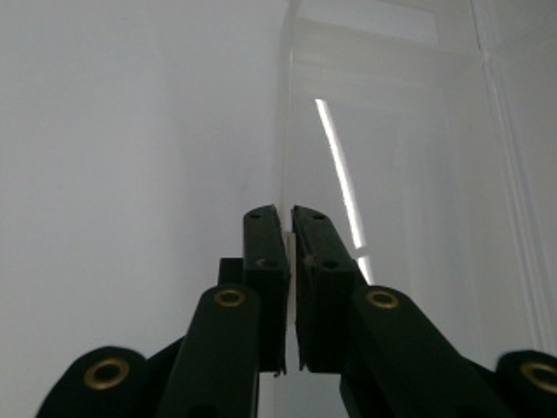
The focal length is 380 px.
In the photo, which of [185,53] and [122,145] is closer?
[122,145]

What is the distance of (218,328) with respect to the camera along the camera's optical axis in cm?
6.3

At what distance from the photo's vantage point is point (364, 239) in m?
0.19

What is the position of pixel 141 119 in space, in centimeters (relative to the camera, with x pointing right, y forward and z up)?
(-7.1, 19.0, 4.6)

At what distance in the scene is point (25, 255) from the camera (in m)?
0.15

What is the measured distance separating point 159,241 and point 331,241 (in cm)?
10.2

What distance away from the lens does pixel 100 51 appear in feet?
0.66

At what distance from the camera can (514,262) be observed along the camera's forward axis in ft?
0.68

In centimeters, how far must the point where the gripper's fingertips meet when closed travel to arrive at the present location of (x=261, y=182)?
8.2

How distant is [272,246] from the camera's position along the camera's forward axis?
8.6 centimetres

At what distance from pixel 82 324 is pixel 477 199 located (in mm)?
209

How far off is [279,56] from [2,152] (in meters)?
0.16

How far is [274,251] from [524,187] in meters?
0.21

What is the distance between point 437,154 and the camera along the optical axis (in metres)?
0.23

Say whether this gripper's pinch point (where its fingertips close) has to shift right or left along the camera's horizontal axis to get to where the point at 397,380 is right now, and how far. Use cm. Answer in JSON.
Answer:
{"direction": "right", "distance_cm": 1.8}

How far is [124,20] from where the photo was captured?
21.6cm

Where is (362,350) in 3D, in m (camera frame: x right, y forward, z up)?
(0.014, 0.066, -0.024)

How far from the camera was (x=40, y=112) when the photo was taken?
178 millimetres

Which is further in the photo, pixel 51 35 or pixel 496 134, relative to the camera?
pixel 496 134

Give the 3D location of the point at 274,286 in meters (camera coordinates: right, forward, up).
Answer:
(-0.001, 0.078, -0.016)

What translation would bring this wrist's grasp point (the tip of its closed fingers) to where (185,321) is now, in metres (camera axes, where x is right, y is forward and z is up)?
(-0.037, 0.041, -0.038)

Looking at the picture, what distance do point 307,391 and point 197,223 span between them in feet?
0.28

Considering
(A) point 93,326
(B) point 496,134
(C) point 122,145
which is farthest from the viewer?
(B) point 496,134

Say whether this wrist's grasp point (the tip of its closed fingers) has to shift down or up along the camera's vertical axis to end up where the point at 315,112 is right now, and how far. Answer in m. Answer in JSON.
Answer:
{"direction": "up", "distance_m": 0.064}

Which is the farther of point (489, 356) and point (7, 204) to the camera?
point (489, 356)

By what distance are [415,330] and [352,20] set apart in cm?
24.7

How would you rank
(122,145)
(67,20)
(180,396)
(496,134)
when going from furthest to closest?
(496,134)
(67,20)
(122,145)
(180,396)
